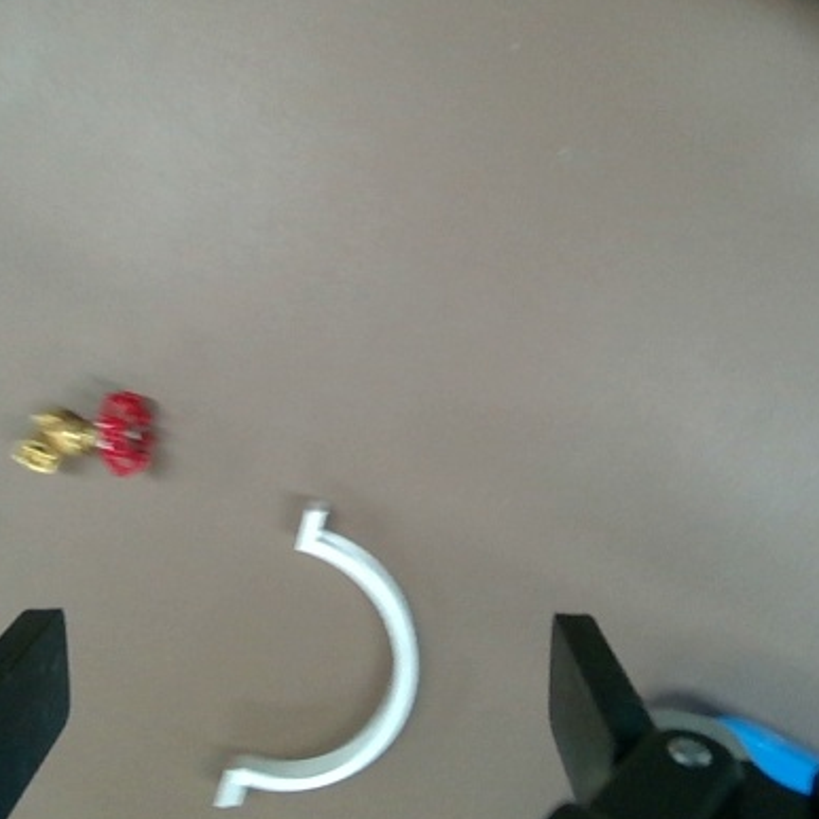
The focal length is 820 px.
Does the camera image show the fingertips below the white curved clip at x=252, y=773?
No.
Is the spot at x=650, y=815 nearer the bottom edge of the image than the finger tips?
Yes.
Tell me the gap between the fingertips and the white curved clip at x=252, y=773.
406 mm.
